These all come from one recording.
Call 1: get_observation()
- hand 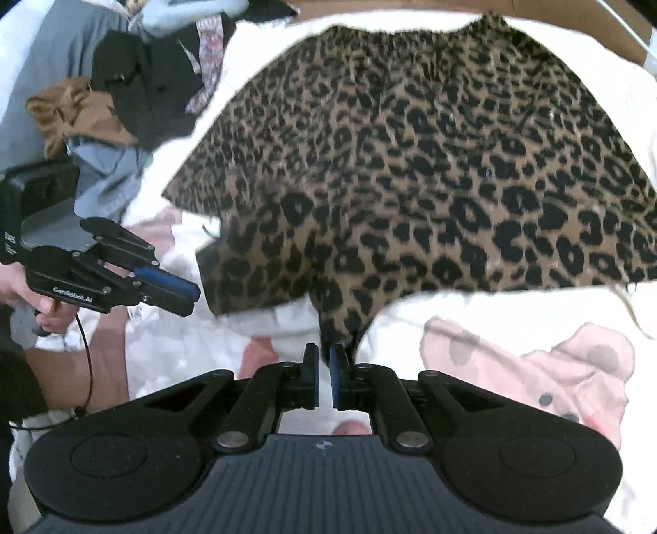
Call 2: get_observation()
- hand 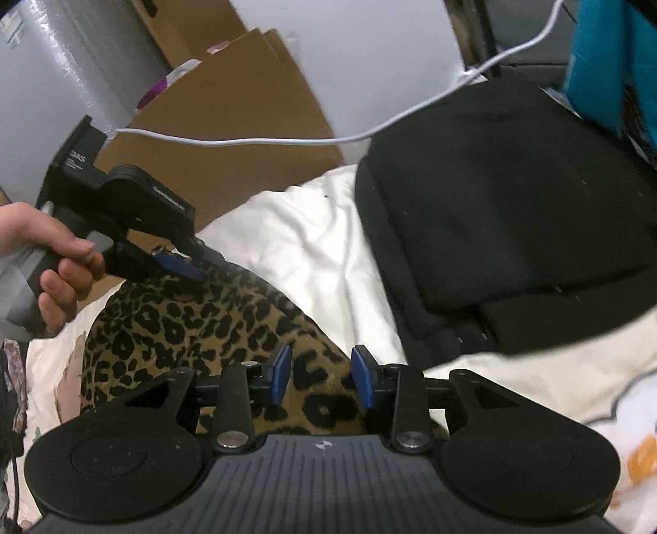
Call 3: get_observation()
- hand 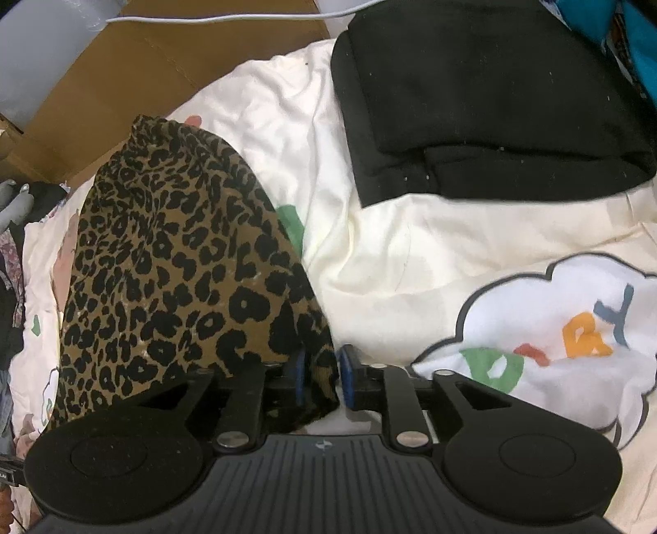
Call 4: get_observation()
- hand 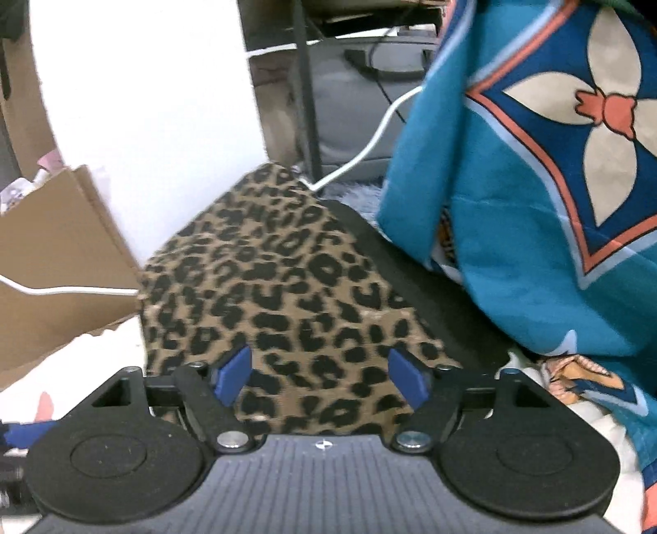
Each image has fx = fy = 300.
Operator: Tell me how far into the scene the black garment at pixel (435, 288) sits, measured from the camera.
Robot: 0.268 meters
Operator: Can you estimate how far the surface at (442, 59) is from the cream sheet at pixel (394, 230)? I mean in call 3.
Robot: 0.159 meters
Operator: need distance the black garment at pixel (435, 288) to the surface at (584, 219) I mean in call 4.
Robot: 0.151 meters
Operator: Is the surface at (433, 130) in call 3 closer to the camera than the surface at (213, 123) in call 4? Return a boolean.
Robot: true
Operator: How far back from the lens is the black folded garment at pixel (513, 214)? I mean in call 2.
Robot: 0.180 meters
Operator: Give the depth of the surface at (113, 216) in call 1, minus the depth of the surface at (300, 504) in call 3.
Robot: 0.425 meters
